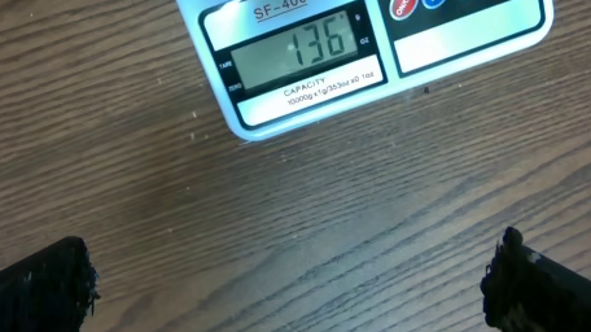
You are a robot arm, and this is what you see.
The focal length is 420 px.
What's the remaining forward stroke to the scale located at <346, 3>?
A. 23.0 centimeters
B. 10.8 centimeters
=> B.
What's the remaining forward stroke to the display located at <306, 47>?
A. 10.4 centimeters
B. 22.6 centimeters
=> A.
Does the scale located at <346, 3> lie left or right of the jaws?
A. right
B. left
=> A.
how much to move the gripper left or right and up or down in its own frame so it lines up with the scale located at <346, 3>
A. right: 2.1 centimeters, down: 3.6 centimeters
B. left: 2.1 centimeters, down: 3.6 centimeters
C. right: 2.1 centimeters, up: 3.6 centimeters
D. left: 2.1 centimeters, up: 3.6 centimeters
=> C.
